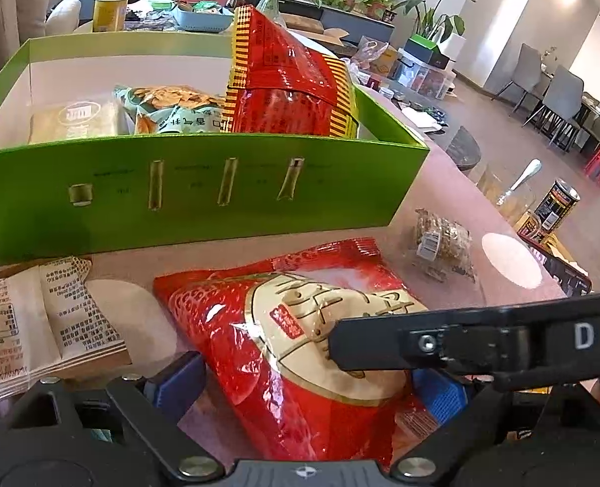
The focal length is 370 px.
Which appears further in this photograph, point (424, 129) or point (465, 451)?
point (424, 129)

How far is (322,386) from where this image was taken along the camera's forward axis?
119 mm

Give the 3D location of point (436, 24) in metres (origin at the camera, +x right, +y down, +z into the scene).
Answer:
(1.146, -1.901, 2.649)

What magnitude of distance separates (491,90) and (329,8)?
2711 millimetres

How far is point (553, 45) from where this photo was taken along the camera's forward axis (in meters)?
3.60

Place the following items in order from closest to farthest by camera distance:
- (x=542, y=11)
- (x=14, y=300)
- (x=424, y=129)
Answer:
(x=14, y=300), (x=424, y=129), (x=542, y=11)

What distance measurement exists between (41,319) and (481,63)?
4.80m

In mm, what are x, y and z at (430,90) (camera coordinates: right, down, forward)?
(1032, -1241, 2692)

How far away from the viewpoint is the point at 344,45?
2290 millimetres

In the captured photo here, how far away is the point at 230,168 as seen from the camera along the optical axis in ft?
0.59

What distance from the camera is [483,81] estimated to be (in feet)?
12.50

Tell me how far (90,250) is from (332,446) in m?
0.15

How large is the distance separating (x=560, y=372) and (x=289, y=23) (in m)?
2.56

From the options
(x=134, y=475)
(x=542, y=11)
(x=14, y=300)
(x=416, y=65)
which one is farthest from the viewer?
(x=542, y=11)

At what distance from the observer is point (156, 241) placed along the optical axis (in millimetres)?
194

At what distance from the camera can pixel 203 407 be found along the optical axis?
0.469ft

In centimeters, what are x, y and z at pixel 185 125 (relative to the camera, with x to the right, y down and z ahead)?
(-6.2, -6.5, 19.1)

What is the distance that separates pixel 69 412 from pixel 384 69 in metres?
2.96

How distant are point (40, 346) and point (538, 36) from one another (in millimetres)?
5236

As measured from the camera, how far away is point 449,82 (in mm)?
2767

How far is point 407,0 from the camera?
2.55m

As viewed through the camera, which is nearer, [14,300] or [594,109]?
[14,300]

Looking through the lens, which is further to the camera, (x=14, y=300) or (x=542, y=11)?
(x=542, y=11)
